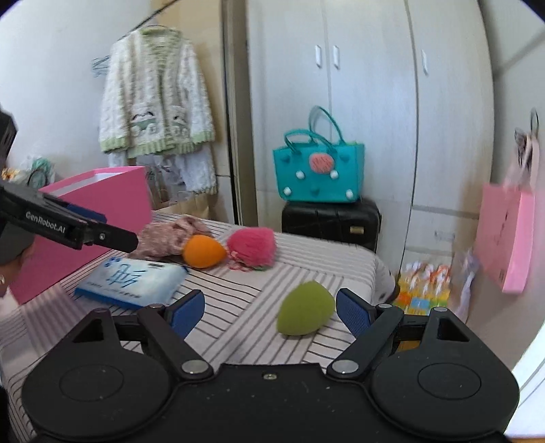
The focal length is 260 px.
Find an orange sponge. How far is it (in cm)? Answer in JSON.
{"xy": [203, 251], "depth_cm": 28.7}
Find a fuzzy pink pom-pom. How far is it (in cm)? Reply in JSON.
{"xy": [251, 247], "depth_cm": 28.7}
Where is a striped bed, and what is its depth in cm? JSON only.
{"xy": [238, 307], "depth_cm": 23.8}
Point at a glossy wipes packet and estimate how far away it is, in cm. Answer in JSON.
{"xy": [131, 279], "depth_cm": 25.6}
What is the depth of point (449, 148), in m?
0.763
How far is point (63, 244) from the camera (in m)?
0.132
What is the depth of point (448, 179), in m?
0.810
